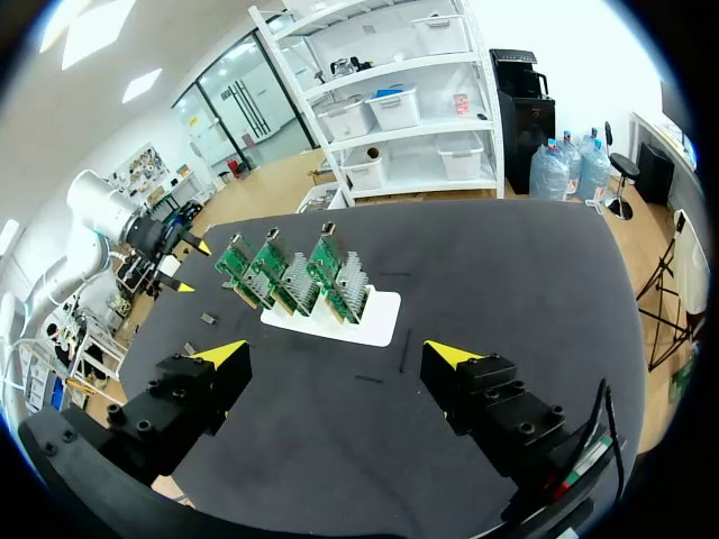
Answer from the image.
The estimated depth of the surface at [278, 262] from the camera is 27.2 centimetres.
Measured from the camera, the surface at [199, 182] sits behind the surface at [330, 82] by 250.3 centimetres.
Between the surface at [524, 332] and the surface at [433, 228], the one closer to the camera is the surface at [524, 332].
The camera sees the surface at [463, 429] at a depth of 5.9 centimetres.
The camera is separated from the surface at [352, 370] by 27.3 centimetres.
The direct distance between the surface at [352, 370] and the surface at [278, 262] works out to 16.0 centimetres.
